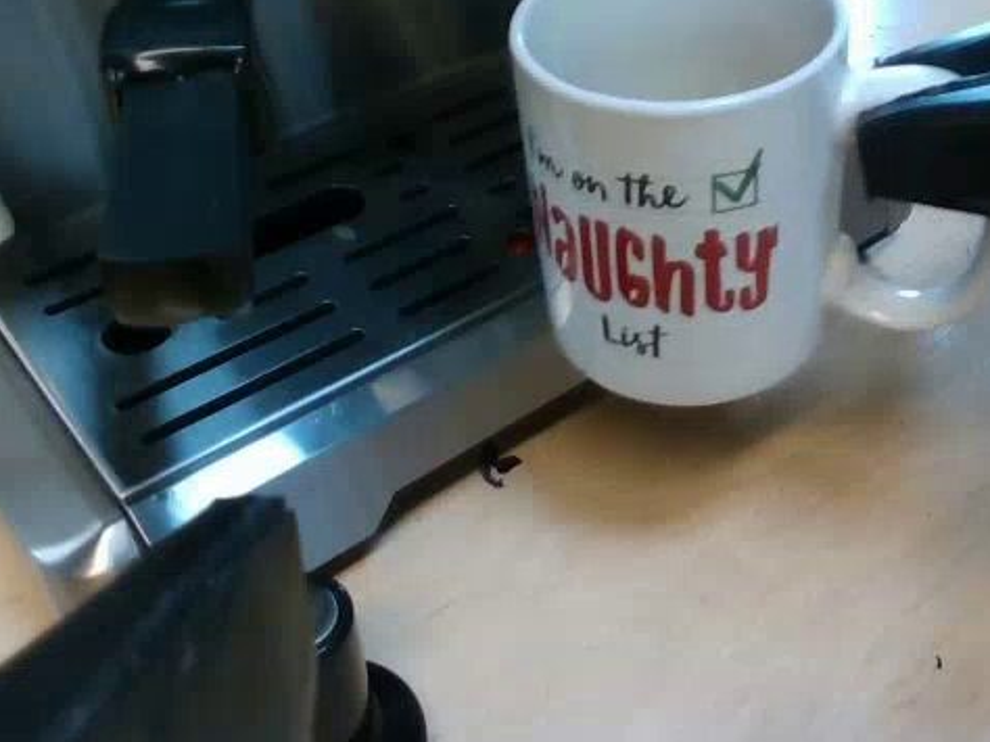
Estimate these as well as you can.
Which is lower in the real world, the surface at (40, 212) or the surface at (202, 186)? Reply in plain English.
The one that's lower is the surface at (40, 212).

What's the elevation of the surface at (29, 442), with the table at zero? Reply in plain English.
Measured up from the table, the surface at (29, 442) is at 2.0 in.

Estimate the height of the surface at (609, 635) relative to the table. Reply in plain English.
The surface at (609, 635) is 0.0 in above the table.

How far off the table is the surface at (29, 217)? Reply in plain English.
Measured up from the table, the surface at (29, 217) is at 2.6 in.

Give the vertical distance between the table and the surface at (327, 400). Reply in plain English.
Measured up from the table, the surface at (327, 400) is at 2.1 in.

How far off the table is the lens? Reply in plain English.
The camera is 12.4 in above the table.

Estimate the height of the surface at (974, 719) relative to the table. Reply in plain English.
Measured up from the table, the surface at (974, 719) is at 0.0 in.

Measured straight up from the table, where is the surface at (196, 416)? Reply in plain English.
Measured up from the table, the surface at (196, 416) is at 2.1 in.

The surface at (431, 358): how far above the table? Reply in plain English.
The surface at (431, 358) is 2.1 in above the table.

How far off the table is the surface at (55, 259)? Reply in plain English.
Relative to the table, the height of the surface at (55, 259) is 2.2 in.

